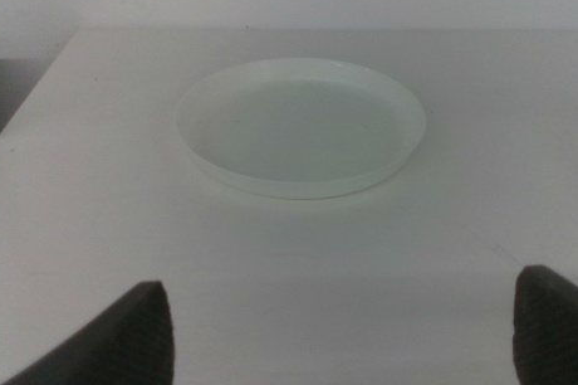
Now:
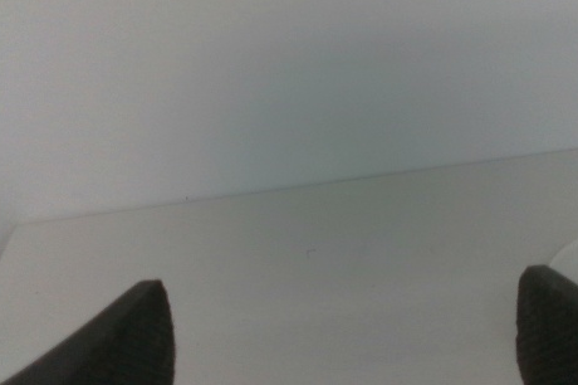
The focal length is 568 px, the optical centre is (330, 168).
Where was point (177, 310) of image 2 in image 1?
[231, 104]
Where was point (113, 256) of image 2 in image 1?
[169, 61]
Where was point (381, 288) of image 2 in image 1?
[441, 113]
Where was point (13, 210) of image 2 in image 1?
[72, 14]
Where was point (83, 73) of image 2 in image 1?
out of view
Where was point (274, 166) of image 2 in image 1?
[338, 4]
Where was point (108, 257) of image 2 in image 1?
[164, 61]
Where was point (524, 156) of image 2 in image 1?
out of view
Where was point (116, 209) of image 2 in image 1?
[173, 28]
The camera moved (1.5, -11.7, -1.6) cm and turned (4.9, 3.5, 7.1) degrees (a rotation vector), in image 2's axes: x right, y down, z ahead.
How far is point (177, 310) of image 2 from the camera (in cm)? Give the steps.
In image 1: (231, 104)
Lens distortion: small
Without the rotation = (231, 104) rotated by (-4.9, -3.5, -7.1) degrees = (191, 167)
Parallax in y = 167 - 310 = -143 px
Pixels from centre = 167 - 168 = -1 px
Depth = (focal length * move down - pixels from centre * move ahead) / parallax = (568 * (-11.7) - (-1) * (-1.6)) / (-143) = (-6645.6 - 1.6) / (-143) = -6647.2 / (-143) = 46.5 cm
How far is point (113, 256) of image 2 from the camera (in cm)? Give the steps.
In image 1: (169, 61)
Lens distortion: small
Without the rotation = (169, 61) rotated by (-4.9, -3.5, -7.1) degrees = (124, 132)
Parallax in y = 132 - 256 = -124 px
Pixels from centre = 132 - 168 = -36 px
Depth = (focal length * move down - pixels from centre * move ahead) / parallax = (568 * (-11.7) - (-36) * (-1.6)) / (-124) = (-6645.6 - 57.6) / (-124) = -6703.2 / (-124) = 54.1 cm
